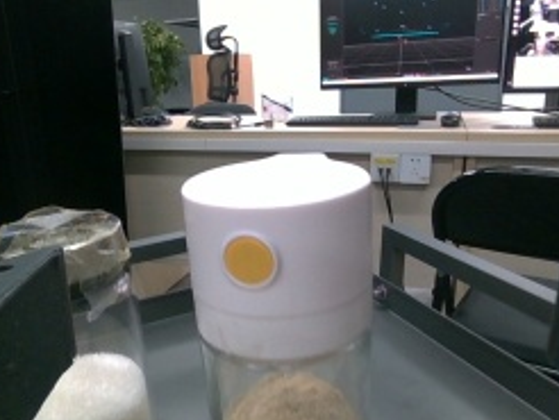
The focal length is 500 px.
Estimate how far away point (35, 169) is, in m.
1.511
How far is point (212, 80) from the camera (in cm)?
327.6
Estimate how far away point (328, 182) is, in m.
0.161
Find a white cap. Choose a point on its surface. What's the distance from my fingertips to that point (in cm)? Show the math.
Where the fingertips would meet: at (303, 269), depth ≈ 11.2 cm
White cap: at (280, 207), depth ≈ 14.2 cm
Ahead = object depth − fingertip depth = 14.2 − 11.2 = 3.0 cm
Right of the fingertips ≈ -0.4 cm
Down from the fingertips ≈ -1.6 cm
Total distance = √(ahead² + right² + down²) = √(3.0² + (-0.4)² + (-1.6)²) = 3.4 cm
